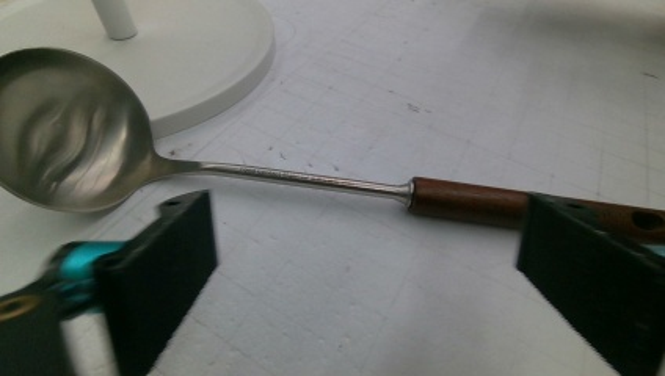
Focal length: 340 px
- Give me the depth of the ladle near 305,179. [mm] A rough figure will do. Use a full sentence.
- The distance between the lens and the ladle near 305,179 is 171 millimetres.
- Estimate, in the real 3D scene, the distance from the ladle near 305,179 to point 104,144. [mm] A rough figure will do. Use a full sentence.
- Between the ladle near 305,179 and point 104,144, the distance is 94 millimetres.
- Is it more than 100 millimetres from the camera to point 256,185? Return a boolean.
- true
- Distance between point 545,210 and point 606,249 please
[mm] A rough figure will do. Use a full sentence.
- Between point 545,210 and point 606,249, the distance is 19 millimetres.
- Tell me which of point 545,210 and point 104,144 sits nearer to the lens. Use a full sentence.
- Between point 545,210 and point 104,144, the one that comes first in depth is point 545,210.
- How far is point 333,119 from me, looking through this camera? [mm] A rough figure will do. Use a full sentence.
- Point 333,119 appears at a camera distance of 208 millimetres.
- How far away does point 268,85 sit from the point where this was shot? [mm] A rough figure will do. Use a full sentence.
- From the viewpoint of this photo, point 268,85 is 226 millimetres away.
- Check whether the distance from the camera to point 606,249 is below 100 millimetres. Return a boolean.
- true
